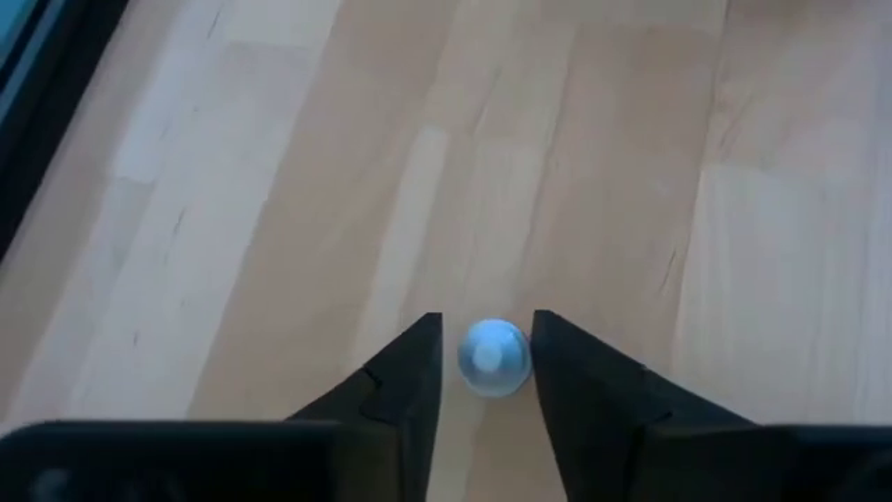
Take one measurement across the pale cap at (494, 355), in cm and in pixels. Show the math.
Real size ≈ 2.2 cm
Opposite edges: (494, 318), (494, 396)
Apparent size = 396 − 318 = 78 px
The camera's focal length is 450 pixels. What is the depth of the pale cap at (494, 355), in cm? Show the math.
Distance = focal length × real size ÷ apparent size = 450 × 2.2 ÷ 78 = 12.7 cm
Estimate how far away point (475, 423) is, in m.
0.131
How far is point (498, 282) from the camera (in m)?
0.141
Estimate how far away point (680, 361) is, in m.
0.126
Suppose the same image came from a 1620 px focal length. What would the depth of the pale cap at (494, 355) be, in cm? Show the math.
Distance = focal length × real size ÷ apparent size = 1620 × 2.2 ÷ 78 = 45.7 cm
